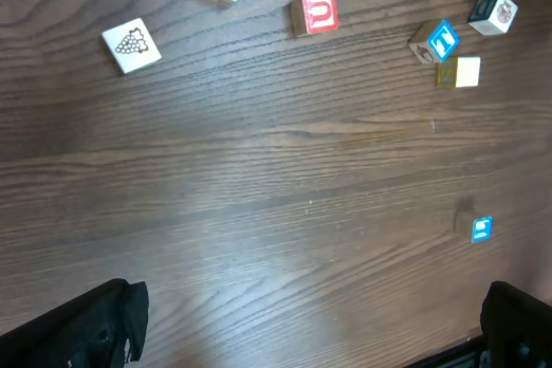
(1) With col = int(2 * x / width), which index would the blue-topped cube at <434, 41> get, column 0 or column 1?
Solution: Column 1.
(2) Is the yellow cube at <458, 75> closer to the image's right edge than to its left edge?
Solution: Yes.
